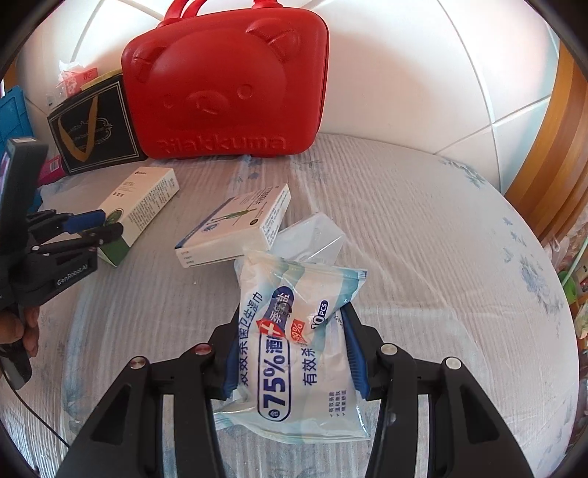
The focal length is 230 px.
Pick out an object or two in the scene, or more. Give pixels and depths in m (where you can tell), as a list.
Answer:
- clear plastic bag [312, 239]
- blue crate [11, 117]
- blue box [235, 228]: 0.144 m
- wet wipes pack [294, 349]: 0.087 m

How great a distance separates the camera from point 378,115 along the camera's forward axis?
0.379 meters

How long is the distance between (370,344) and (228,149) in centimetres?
30.8

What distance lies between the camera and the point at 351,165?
0.336m

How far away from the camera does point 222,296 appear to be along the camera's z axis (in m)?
0.192

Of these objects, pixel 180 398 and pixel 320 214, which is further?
pixel 320 214

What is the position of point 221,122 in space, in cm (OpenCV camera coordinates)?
(-9.5, -16.6, 25.3)

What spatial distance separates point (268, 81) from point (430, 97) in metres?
0.355

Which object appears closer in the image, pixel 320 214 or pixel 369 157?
pixel 320 214

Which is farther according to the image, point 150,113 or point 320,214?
point 150,113

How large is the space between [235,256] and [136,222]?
0.552 feet

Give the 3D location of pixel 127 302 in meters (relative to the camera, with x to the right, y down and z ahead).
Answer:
(-0.165, 0.054, 0.176)

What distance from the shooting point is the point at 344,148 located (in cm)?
37.1

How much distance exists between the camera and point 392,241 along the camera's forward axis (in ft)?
0.794

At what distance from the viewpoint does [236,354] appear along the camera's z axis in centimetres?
8.2

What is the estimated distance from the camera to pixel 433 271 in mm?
220

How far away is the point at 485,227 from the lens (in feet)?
0.913
